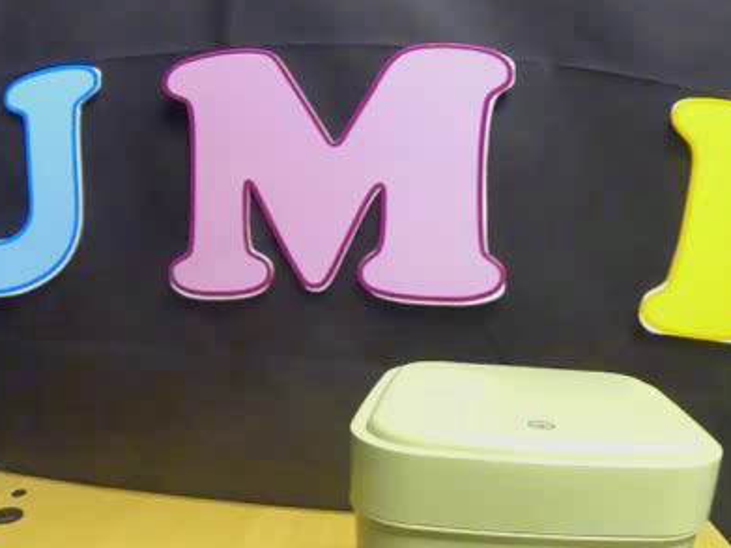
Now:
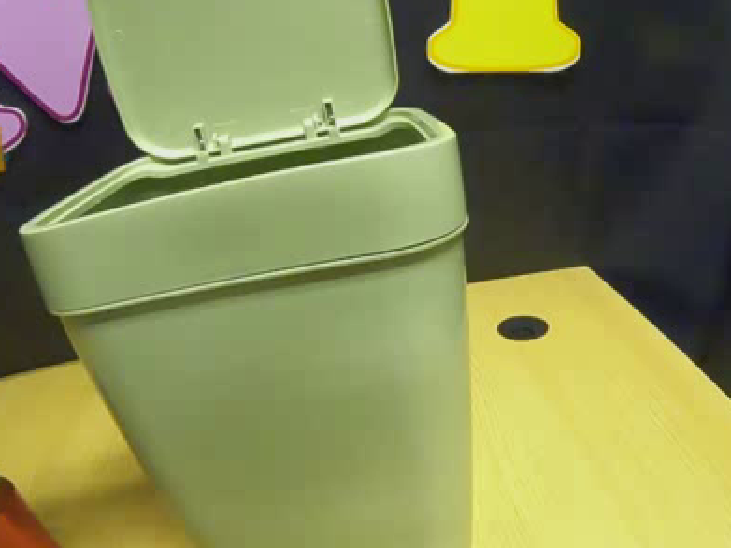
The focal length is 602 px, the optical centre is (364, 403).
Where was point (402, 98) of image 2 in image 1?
[609, 345]
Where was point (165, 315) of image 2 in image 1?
[465, 544]
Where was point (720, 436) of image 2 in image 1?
out of view
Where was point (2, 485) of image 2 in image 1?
out of view
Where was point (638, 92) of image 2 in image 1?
out of view
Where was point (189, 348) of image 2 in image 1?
out of view
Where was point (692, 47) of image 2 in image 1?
out of view
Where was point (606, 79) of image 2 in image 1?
out of view
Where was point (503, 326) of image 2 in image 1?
out of view
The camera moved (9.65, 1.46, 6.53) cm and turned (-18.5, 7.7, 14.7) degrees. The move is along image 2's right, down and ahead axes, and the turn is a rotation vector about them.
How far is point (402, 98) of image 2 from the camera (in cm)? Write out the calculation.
In image 1: (609, 345)
Lens distortion: too large to triangulate
Depth by eye ≈ 51.0 cm
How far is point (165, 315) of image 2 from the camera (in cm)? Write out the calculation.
In image 1: (465, 544)
Lens distortion: too large to triangulate
Depth by eye ≈ 23.1 cm
